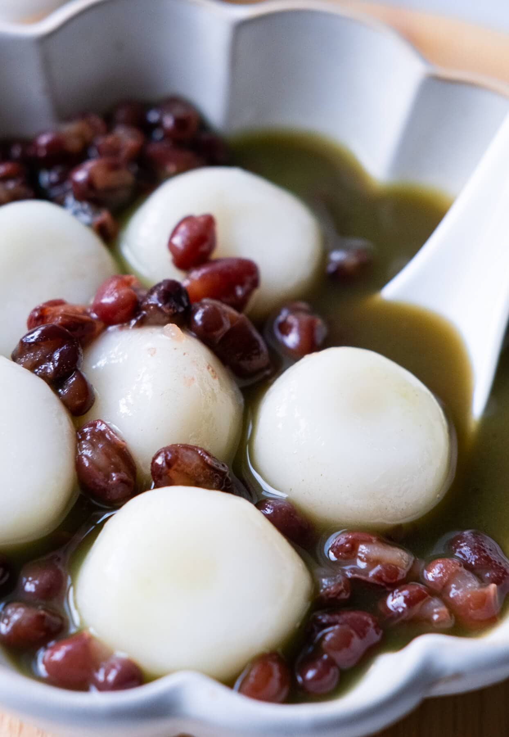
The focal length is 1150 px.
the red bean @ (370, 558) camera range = 16 centimetres
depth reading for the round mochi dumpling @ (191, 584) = 14 centimetres
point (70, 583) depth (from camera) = 15 centimetres
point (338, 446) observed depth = 16 centimetres
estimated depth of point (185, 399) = 16 centimetres
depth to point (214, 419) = 17 centimetres
